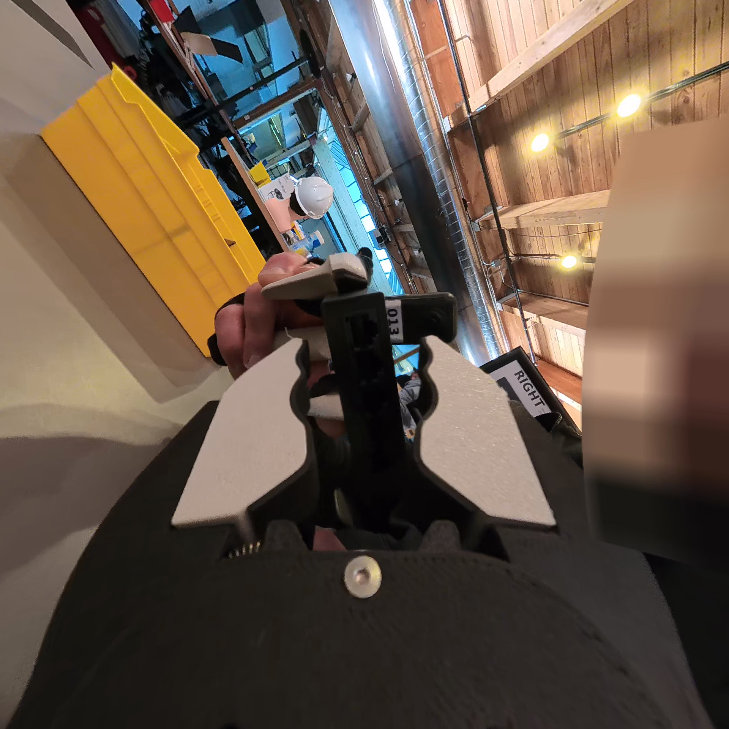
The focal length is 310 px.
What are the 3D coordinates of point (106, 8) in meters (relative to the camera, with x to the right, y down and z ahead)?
(-2.463, -3.390, 2.916)

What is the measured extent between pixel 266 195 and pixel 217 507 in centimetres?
220.1

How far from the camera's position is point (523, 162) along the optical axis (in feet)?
11.001

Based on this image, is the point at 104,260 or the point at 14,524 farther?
the point at 104,260

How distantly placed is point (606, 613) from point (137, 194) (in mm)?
447

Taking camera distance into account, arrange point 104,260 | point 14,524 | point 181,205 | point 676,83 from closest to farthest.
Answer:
point 14,524 < point 104,260 < point 181,205 < point 676,83

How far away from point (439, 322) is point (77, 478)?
0.267 m

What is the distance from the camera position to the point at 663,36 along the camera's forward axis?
6.281ft

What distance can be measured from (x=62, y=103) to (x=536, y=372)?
2.961ft

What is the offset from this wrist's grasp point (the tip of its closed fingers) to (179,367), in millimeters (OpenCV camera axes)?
(-198, 14, 183)

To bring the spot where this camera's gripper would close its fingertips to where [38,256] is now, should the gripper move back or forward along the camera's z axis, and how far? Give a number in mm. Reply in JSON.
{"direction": "forward", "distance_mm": 87}

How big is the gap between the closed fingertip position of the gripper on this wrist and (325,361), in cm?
9.9

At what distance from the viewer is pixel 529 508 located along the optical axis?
63 mm

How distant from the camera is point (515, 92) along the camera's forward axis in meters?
2.995

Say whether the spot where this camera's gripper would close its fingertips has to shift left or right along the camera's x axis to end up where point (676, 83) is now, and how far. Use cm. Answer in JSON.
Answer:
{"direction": "right", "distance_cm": 196.0}

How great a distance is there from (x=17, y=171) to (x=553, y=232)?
4240 millimetres

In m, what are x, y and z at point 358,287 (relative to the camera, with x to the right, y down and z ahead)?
(-0.003, -0.038, 0.151)

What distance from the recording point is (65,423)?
0.187 metres

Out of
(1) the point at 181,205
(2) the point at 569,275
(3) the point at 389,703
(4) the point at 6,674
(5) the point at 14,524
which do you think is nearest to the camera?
(3) the point at 389,703

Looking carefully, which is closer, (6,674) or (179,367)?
(6,674)

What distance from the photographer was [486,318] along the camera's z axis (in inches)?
170.46

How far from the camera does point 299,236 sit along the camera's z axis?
2721 millimetres

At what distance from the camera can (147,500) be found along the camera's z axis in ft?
0.210

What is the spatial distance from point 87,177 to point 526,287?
195.99 inches

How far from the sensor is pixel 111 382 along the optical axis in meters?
0.234

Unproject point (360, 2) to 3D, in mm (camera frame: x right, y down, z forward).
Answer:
(-41, -3767, 3182)
